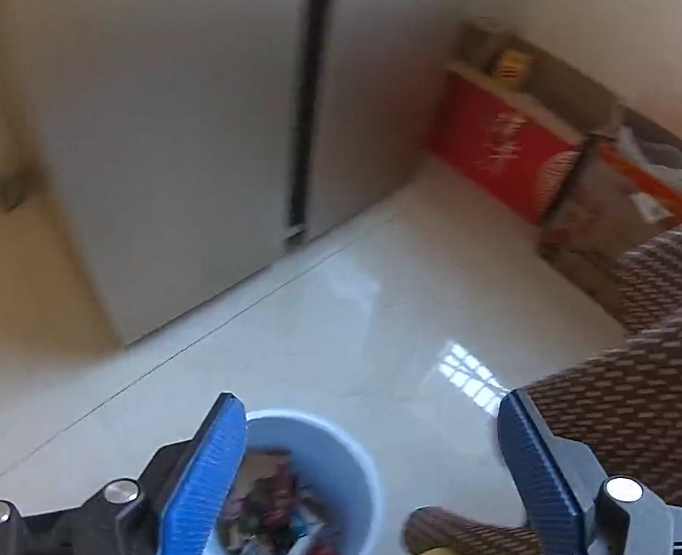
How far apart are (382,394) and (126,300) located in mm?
520

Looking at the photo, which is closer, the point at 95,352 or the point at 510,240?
the point at 95,352

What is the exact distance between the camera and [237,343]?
928mm

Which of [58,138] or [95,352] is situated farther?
[95,352]

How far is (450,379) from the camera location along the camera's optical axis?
0.943 m

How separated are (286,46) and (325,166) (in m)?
0.321

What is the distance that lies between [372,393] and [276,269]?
35.9 cm

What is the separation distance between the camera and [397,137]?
3.549 ft

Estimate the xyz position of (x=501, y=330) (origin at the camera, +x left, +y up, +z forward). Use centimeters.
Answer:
(-37.1, -12.3, 103.7)

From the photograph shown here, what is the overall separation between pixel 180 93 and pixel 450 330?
0.739m

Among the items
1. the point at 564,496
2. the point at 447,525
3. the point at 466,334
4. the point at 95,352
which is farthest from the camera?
the point at 466,334

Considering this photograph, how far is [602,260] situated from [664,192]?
24.7 cm

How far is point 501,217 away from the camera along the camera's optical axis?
1277 mm

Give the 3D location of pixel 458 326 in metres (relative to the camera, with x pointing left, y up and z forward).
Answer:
(-0.265, -0.111, 1.030)

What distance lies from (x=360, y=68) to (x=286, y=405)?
647 millimetres

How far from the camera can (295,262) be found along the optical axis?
3.535ft

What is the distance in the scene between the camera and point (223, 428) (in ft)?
0.341

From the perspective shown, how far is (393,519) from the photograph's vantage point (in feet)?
2.451

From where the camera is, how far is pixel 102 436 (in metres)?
0.761

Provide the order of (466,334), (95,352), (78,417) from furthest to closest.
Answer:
(466,334)
(95,352)
(78,417)

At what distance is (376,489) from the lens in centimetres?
52.5

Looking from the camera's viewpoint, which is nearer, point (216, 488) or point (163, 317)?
point (216, 488)

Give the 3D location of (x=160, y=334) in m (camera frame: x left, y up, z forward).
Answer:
(0.376, -0.116, 0.915)
